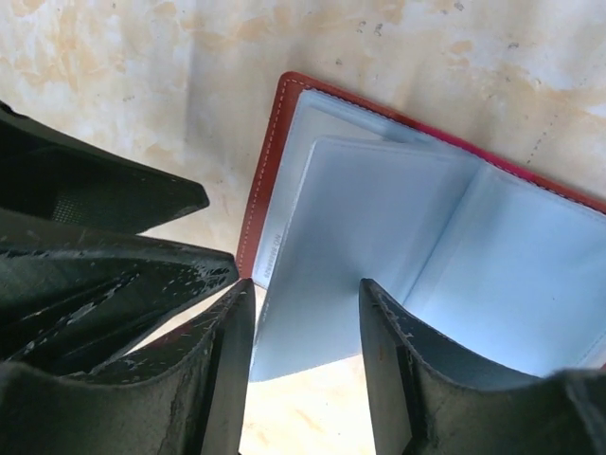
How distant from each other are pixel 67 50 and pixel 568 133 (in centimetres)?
25.5

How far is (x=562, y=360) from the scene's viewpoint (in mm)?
141

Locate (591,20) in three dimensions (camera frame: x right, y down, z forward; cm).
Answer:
(8.5, -6.1, 11.7)

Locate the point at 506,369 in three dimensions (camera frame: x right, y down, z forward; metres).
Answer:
(0.036, 0.025, 0.070)

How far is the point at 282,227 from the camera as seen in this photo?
190 mm

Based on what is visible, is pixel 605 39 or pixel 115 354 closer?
pixel 605 39

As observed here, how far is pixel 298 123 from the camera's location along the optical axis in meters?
0.173

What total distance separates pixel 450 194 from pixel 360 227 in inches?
1.57

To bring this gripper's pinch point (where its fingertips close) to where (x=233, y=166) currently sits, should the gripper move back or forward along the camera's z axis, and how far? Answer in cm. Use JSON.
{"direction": "forward", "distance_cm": 5.3}

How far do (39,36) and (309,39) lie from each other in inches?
7.19

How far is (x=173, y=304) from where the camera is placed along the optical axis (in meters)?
0.151

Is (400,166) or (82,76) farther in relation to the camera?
(82,76)

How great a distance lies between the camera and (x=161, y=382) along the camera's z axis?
6.1 centimetres

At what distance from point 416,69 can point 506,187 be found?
0.052 m

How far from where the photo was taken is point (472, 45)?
13.4 centimetres

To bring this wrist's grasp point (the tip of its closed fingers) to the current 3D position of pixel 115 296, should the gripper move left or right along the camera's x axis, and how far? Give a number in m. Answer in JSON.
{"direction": "left", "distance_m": 0.063}

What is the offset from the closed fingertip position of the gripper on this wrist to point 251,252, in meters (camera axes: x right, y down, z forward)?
(-0.028, -0.009, 0.061)

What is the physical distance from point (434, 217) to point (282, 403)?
0.496ft

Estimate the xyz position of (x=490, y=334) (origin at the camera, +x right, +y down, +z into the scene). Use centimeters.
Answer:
(7.1, 4.0, 15.2)

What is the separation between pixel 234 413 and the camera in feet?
0.359

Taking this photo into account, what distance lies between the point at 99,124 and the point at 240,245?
115mm

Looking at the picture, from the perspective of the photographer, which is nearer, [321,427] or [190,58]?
[190,58]

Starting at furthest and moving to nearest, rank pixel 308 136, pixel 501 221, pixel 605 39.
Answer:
pixel 308 136 > pixel 501 221 > pixel 605 39

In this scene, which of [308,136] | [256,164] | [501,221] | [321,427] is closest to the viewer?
[501,221]

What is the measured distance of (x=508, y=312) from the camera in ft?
0.480

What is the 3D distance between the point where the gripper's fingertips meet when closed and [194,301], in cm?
4.3

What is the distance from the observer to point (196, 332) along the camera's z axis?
9.4cm
